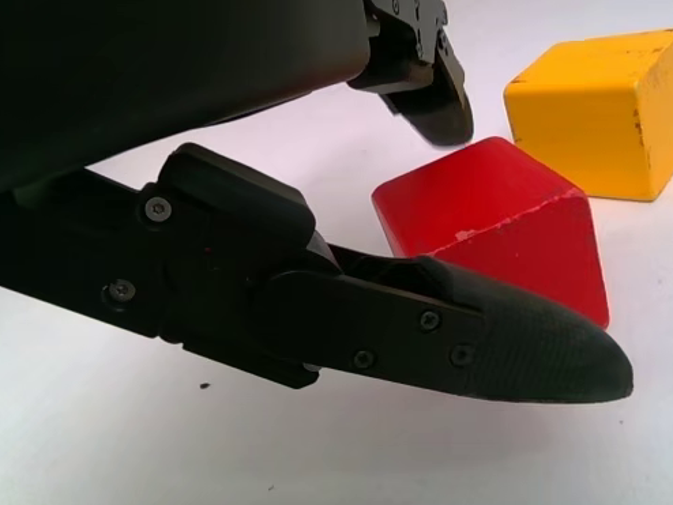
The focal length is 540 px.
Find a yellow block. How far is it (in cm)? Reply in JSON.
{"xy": [602, 112], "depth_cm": 16.7}
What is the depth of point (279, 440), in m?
0.158
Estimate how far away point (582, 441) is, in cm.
12.2
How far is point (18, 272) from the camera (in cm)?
7.3
